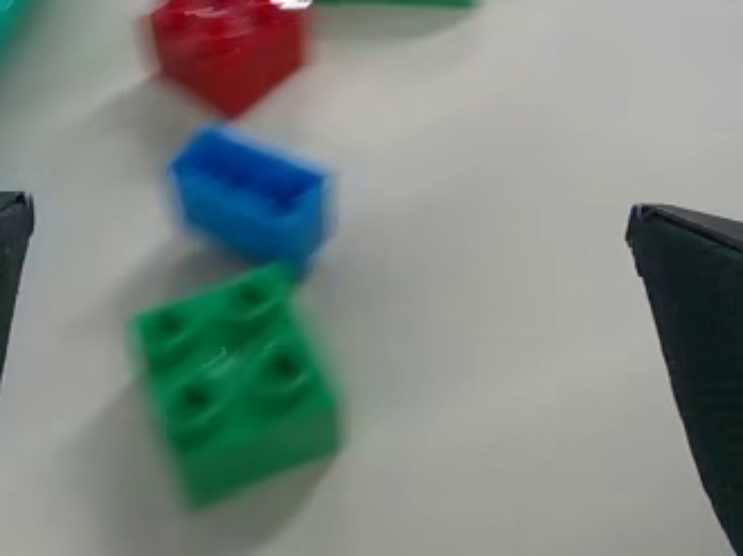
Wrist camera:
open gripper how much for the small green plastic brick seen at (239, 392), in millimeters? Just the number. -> 29
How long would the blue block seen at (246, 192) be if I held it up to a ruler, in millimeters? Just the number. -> 36
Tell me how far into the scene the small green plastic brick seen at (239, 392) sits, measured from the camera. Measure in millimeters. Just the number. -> 155
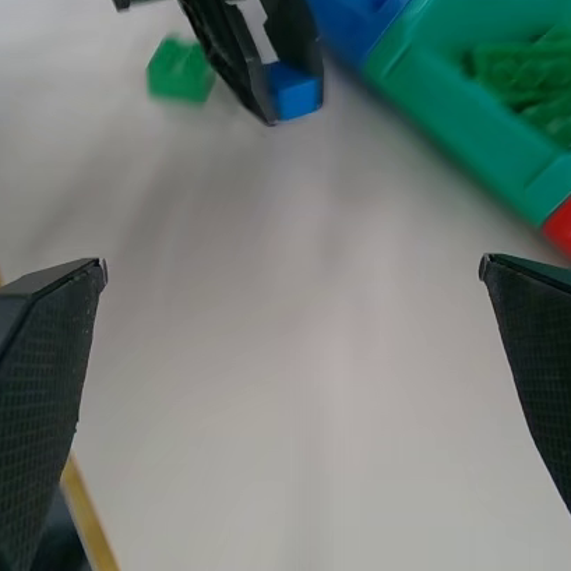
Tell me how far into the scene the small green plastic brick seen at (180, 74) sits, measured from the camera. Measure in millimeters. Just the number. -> 289
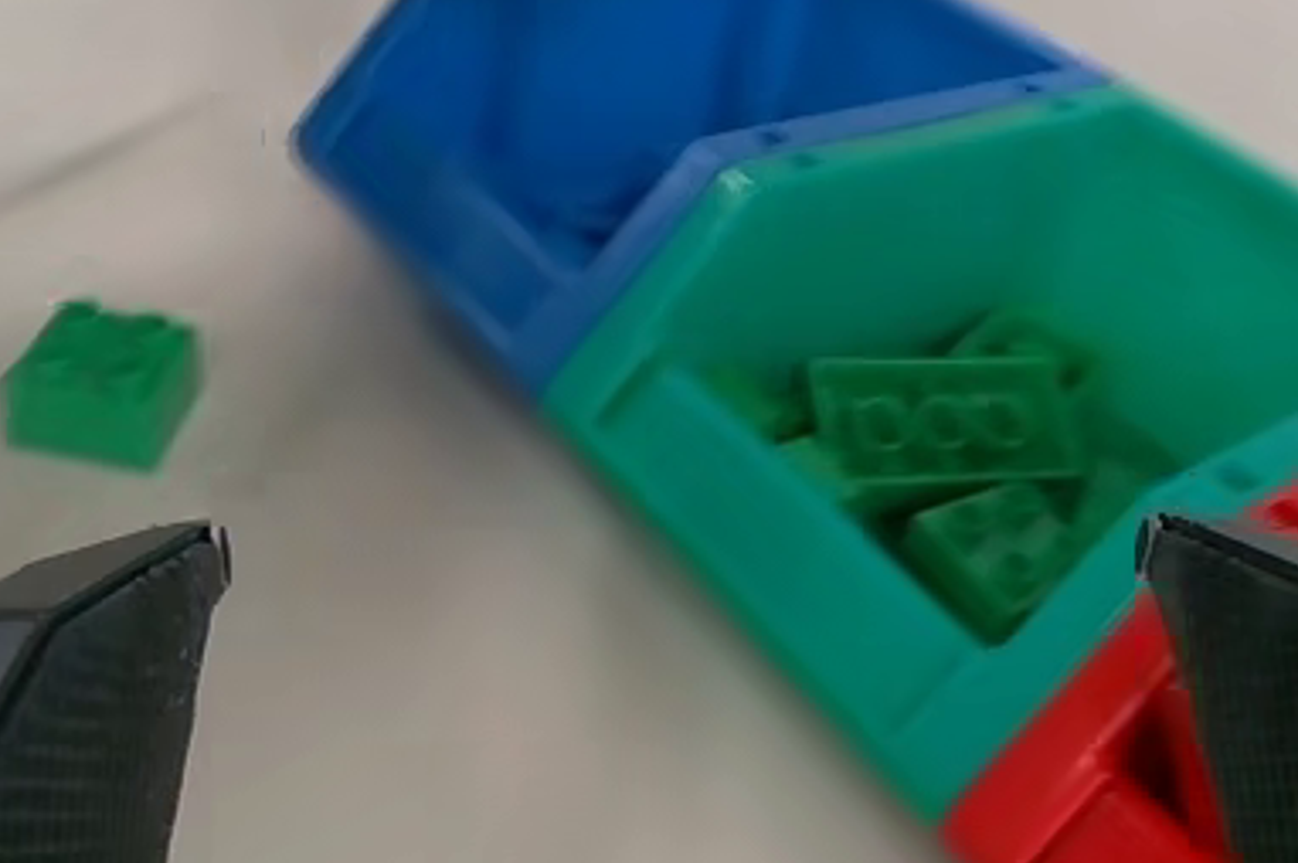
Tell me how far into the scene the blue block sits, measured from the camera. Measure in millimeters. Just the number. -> 374
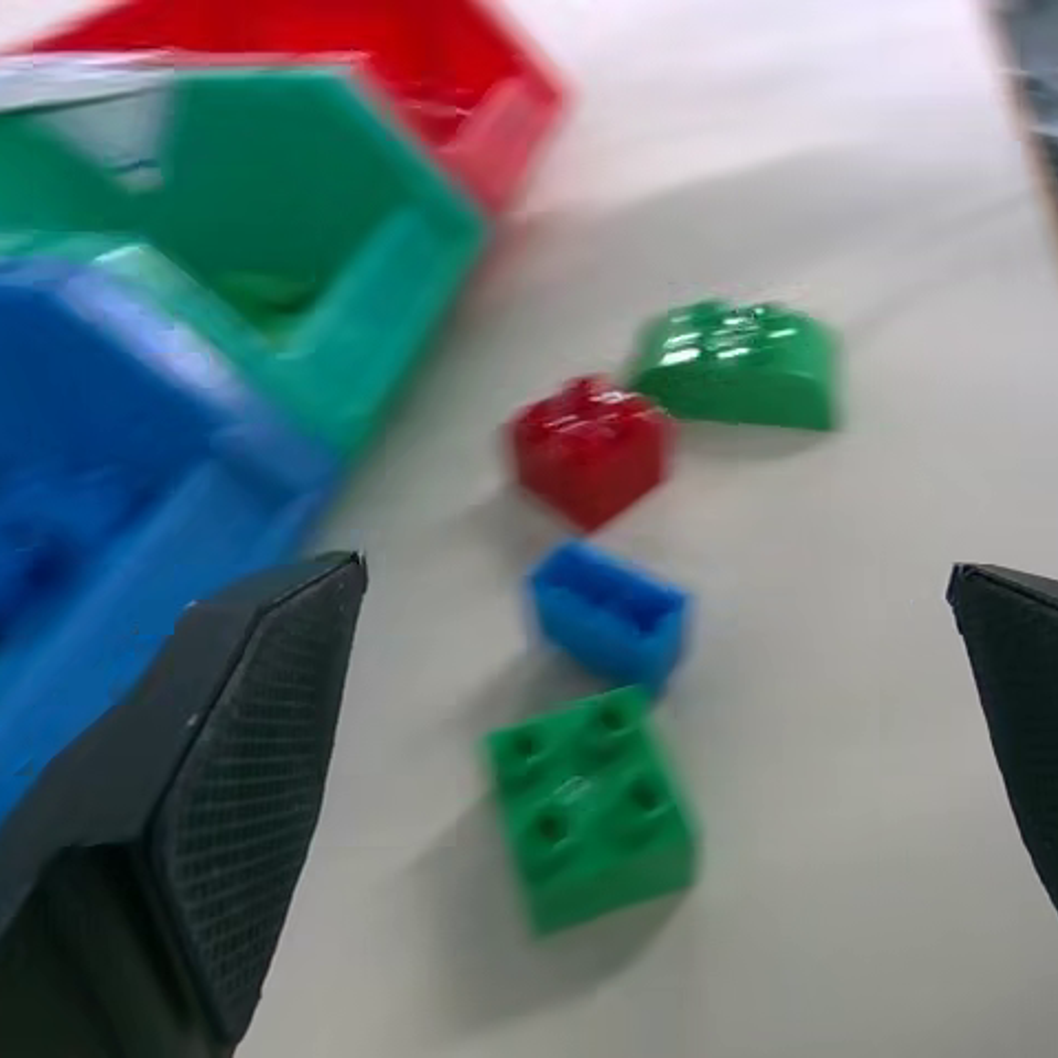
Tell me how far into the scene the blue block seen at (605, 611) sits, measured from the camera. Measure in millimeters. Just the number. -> 184
